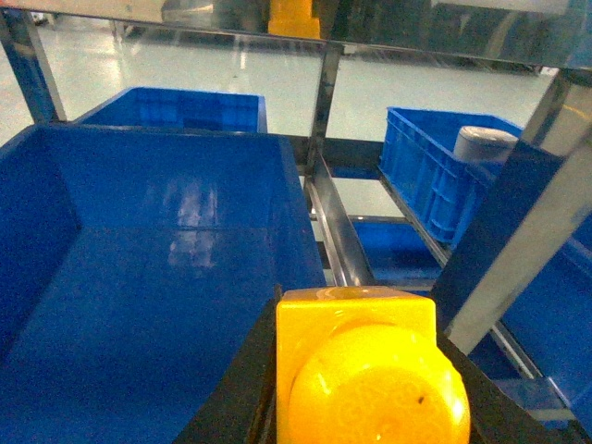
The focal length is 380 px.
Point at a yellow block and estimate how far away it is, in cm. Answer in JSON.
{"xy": [361, 365], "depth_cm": 6.1}
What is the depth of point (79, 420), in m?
0.370
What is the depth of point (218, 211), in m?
0.627
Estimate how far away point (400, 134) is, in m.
0.908
